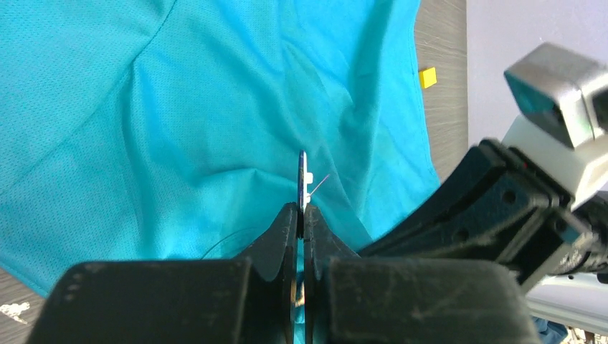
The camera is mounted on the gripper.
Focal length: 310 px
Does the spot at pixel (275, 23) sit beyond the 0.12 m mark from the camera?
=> yes
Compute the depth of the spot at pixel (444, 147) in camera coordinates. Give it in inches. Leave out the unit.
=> 23.4
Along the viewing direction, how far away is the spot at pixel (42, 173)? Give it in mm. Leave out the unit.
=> 153
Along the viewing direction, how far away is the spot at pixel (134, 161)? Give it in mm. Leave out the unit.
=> 184
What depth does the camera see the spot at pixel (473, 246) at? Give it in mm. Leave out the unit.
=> 174
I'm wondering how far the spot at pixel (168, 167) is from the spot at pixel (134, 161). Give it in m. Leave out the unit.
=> 0.021
